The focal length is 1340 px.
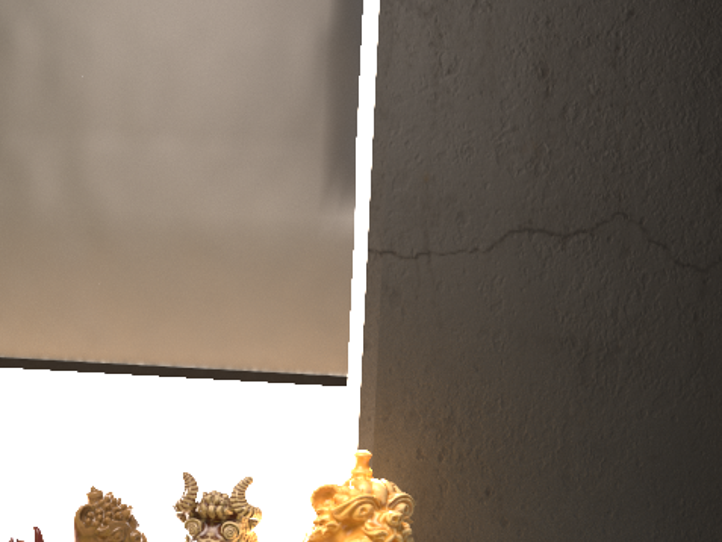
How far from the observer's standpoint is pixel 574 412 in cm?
344

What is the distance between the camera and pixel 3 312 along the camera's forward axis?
12.2 feet

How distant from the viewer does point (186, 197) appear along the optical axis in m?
3.72

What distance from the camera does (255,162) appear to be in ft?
12.2

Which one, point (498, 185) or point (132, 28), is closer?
point (498, 185)

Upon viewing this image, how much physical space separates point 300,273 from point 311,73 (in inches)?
22.0

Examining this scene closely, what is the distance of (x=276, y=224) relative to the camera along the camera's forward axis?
3701 millimetres

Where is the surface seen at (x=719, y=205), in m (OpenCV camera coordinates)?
(0.91, -0.17, 3.45)

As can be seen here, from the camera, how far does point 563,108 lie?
3480mm

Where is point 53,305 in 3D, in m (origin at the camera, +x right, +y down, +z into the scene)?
(-0.86, 0.10, 3.72)

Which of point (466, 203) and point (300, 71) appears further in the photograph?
point (300, 71)

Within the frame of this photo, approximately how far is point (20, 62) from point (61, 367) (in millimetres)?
875

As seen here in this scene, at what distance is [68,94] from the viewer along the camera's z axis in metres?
3.75

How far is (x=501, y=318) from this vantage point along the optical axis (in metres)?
3.45

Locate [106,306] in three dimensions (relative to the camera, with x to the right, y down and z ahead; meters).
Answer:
(-0.71, 0.10, 3.71)

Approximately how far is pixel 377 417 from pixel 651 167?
0.95 m

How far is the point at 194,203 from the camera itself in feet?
12.2

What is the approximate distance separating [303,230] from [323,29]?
568 mm

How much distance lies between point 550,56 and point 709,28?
16.0 inches

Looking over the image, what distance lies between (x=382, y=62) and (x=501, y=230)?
0.62 meters
